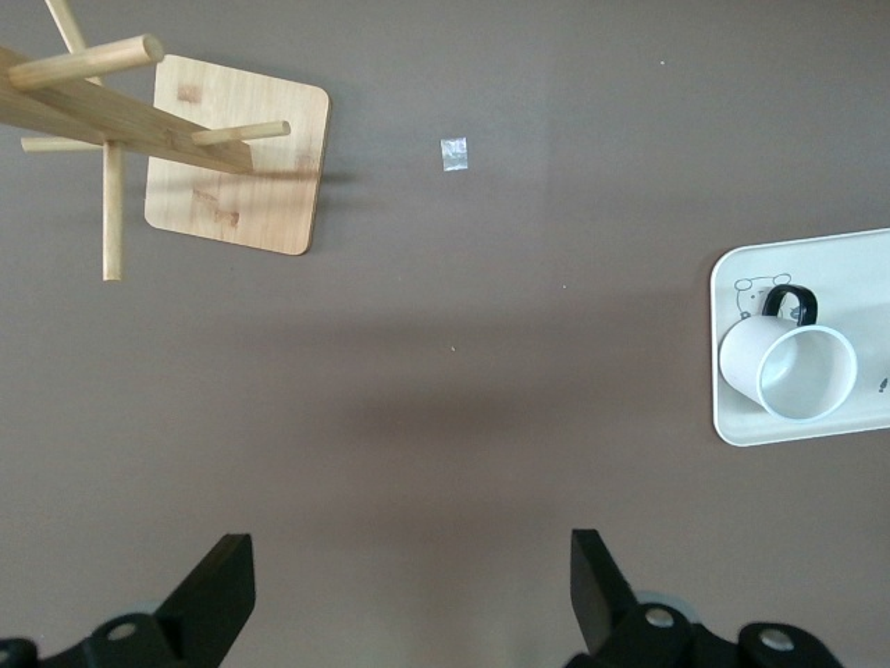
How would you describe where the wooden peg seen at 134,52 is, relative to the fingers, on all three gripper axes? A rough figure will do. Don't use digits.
left by eleven centimetres, up by seventeen centimetres, forward by five centimetres
